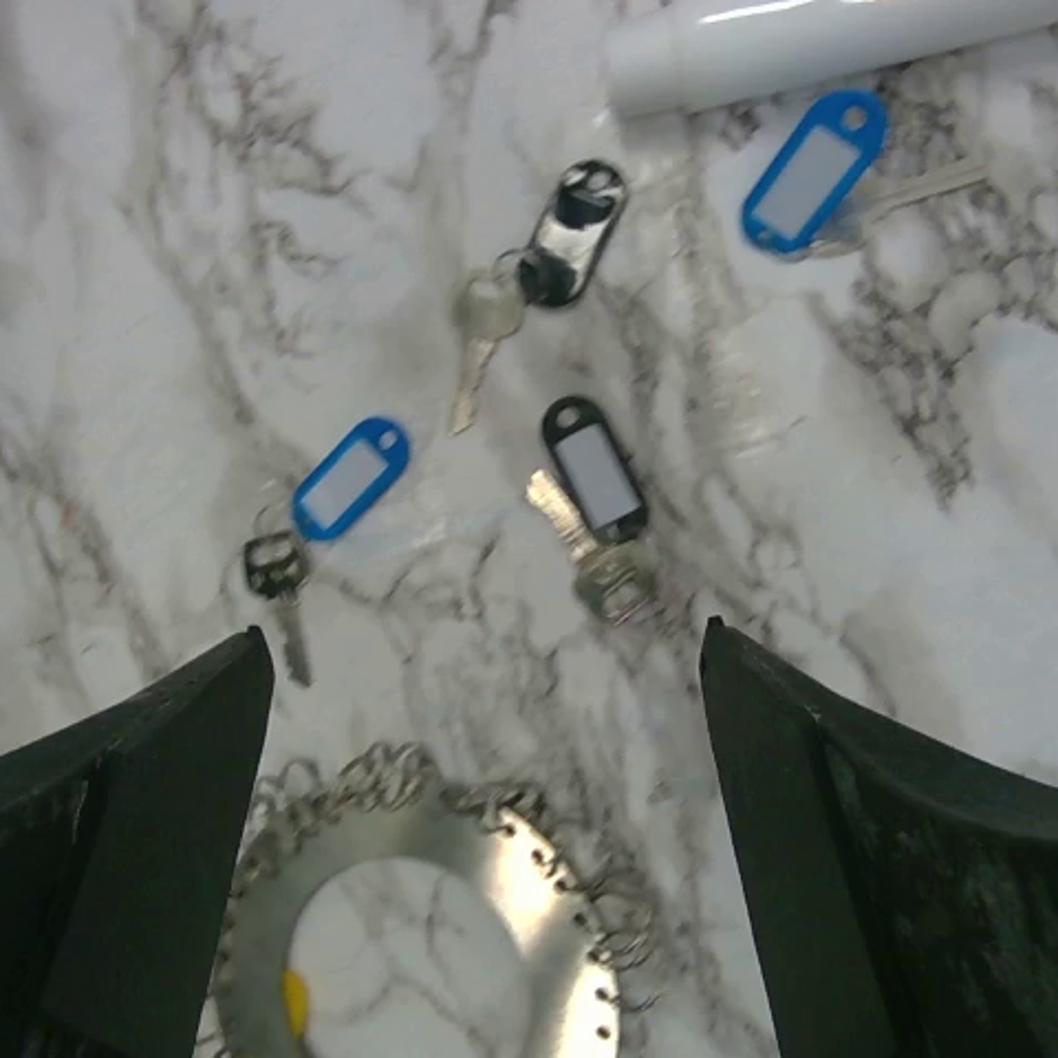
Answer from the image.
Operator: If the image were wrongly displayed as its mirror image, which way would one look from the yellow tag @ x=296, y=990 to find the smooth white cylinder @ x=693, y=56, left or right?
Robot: left
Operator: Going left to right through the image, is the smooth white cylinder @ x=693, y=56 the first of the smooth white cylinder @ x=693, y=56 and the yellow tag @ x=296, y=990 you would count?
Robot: no
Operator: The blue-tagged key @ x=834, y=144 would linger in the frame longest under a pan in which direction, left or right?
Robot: right
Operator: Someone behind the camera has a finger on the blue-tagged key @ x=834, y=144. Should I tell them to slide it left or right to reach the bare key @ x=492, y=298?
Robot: left
